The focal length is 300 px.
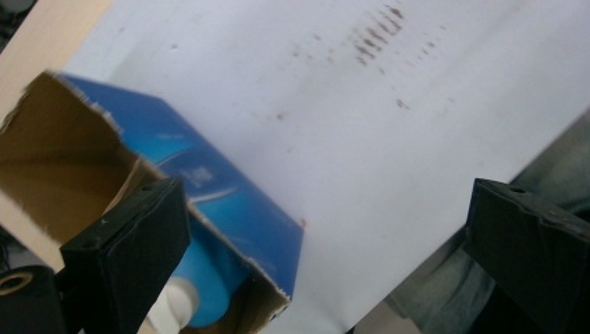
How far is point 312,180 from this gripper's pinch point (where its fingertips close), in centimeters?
26.3

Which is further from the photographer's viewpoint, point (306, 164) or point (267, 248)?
point (306, 164)

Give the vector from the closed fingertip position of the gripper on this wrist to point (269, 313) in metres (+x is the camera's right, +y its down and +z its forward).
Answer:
(-0.030, 0.104, 0.116)

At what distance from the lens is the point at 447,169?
0.365 metres

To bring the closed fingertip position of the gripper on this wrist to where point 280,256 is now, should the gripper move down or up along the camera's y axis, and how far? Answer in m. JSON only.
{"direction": "down", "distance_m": 0.071}

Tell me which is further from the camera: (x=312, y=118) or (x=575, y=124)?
(x=575, y=124)

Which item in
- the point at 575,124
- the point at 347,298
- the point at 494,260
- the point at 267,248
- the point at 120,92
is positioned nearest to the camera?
the point at 494,260

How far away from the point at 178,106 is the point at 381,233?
0.983 ft

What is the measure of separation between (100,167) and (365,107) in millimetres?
313

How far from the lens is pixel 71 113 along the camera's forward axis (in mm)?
273

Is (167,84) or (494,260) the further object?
(167,84)

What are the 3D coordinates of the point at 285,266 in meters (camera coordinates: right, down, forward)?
(-0.008, 0.086, 0.261)

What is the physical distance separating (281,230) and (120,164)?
0.717ft

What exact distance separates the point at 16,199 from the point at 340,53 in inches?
13.23

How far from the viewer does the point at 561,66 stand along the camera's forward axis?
0.344 meters

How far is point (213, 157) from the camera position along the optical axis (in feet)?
1.130

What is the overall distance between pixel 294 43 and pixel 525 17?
0.264 m

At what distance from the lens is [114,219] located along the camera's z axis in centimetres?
6.9

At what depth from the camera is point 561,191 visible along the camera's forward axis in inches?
17.81

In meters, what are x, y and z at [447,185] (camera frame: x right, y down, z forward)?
(0.186, 0.022, 0.368)

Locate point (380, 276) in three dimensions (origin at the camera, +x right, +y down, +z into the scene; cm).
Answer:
(10.9, 14.0, 38.7)

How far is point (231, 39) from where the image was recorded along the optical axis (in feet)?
1.186

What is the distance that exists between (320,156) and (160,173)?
0.200 metres

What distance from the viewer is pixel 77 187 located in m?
0.289

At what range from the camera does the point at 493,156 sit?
0.361 m

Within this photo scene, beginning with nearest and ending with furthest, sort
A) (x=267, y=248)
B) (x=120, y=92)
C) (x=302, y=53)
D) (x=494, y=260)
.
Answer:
(x=494, y=260), (x=267, y=248), (x=120, y=92), (x=302, y=53)

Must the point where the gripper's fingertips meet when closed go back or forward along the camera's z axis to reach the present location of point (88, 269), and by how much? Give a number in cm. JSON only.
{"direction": "back", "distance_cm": 5.5}
